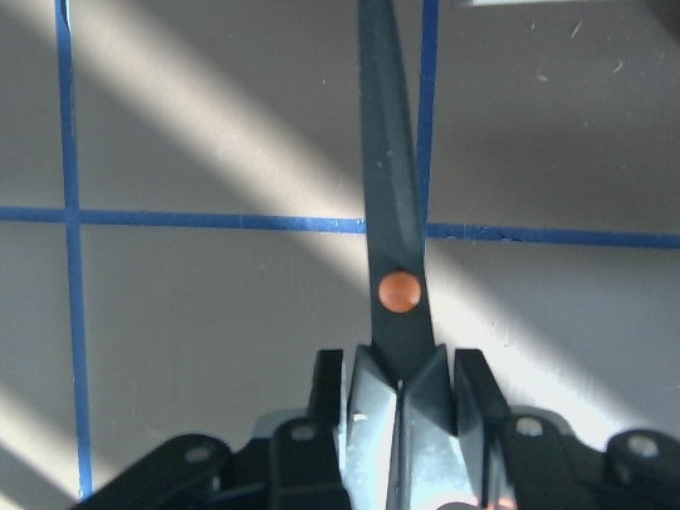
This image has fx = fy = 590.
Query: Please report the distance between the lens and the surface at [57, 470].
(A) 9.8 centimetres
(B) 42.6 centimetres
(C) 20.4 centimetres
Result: (B)
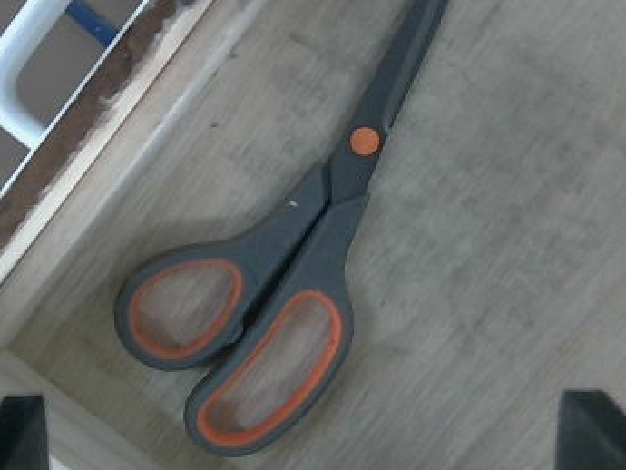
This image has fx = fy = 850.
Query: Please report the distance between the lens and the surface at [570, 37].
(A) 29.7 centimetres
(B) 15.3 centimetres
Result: (A)
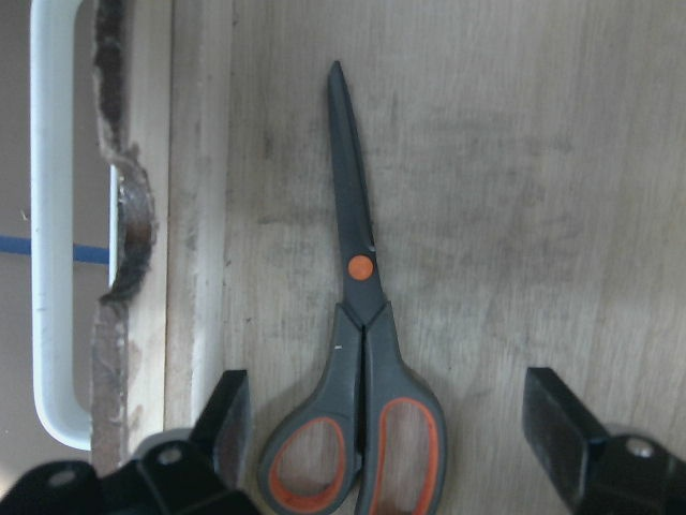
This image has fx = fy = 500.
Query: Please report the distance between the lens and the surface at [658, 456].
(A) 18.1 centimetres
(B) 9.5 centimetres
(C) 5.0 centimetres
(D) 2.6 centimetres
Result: (B)
